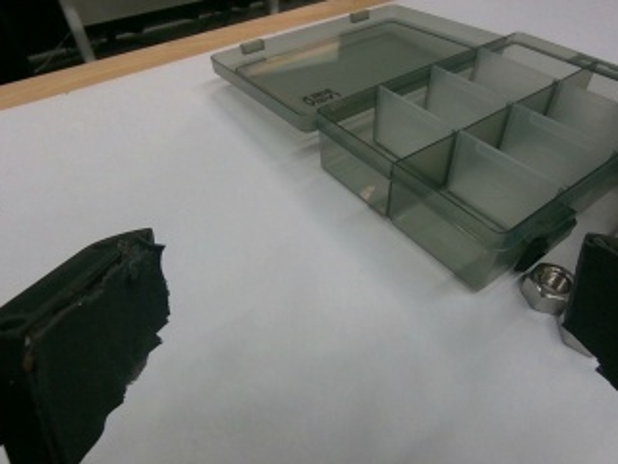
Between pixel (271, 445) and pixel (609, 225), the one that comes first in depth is pixel (271, 445).
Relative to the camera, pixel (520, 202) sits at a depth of 210mm.
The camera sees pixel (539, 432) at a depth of 155mm.
